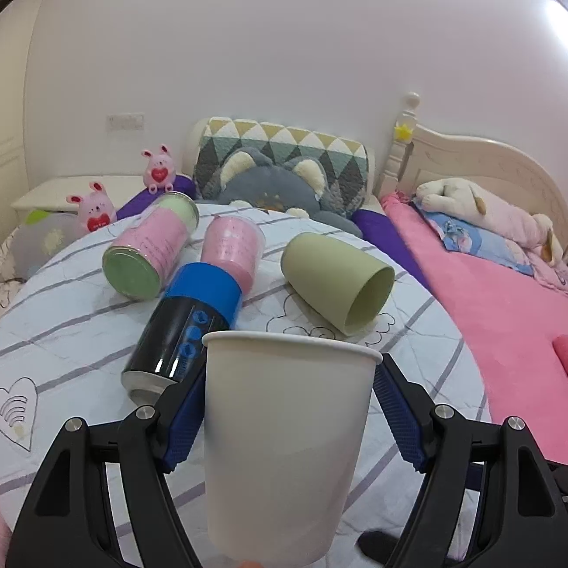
To grab the green cup at pixel x=338, y=280 from the side while staying clear of the pink cup at pixel x=233, y=249, approach from its left or right side, camera's view?
right
If the screen darkens row by row starting at the top, which of the white paper cup at pixel x=285, y=441 or the green cup at pixel x=338, y=280 goes dark first?
the green cup
Which direction, right or left from the camera's perspective, does the black spray can at pixel x=185, y=328 travel if someone pushes it directly away from the white paper cup at pixel x=285, y=441?
left
With x set to the pink cup at pixel x=233, y=249's center column, would img[:, x:] contain the green cup at pixel x=338, y=280's center?
yes
If this image were rotated 180 degrees, on which side of the black spray can at pixel x=185, y=328 would the white paper cup at pixel x=285, y=441 be, left or right?
left
